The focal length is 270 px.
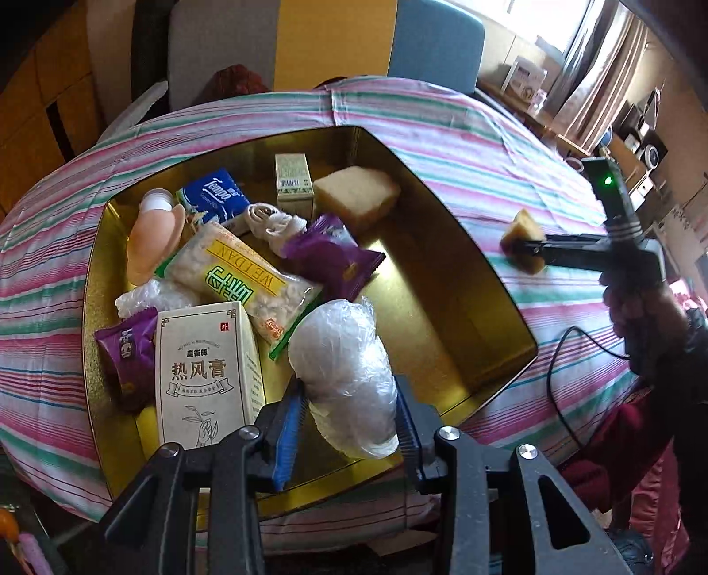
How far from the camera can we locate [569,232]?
0.342 m

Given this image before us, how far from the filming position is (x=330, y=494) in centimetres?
10.1

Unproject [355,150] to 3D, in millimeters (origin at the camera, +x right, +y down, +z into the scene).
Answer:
(8, -172, 261)

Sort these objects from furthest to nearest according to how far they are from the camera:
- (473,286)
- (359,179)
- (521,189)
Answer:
(521,189), (359,179), (473,286)

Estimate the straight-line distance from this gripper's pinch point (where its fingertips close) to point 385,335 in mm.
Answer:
74

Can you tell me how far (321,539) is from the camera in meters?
0.131

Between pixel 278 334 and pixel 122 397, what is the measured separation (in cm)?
12.4

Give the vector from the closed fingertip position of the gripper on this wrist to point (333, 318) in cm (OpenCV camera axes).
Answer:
(-0.5, -3.1, -2.2)

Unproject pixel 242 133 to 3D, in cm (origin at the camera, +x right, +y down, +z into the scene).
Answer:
(-14.7, -24.3, 30.0)

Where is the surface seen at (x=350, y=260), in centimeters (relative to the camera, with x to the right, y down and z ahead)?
(0.1, -3.1, 17.5)

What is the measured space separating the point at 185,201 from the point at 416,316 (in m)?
0.217

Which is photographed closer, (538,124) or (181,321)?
(181,321)

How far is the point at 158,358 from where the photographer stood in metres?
0.114

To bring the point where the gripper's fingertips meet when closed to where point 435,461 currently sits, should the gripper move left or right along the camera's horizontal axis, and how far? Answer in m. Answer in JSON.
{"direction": "right", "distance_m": 0.026}

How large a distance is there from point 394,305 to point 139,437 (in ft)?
0.721

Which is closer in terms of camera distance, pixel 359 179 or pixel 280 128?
pixel 359 179

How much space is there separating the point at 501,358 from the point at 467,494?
15.9cm

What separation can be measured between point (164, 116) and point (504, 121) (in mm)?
702

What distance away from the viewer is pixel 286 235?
175 millimetres

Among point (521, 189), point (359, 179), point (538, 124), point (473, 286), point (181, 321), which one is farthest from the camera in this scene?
point (538, 124)

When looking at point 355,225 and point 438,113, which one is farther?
point 438,113

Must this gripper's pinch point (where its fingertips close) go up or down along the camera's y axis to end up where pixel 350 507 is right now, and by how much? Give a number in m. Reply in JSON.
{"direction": "down", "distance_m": 0.095}

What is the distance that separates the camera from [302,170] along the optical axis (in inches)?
8.56

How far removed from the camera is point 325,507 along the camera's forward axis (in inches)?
5.52

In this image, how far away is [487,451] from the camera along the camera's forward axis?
69 mm

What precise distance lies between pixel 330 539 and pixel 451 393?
13.6cm

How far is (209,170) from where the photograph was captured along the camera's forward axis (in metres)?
0.215
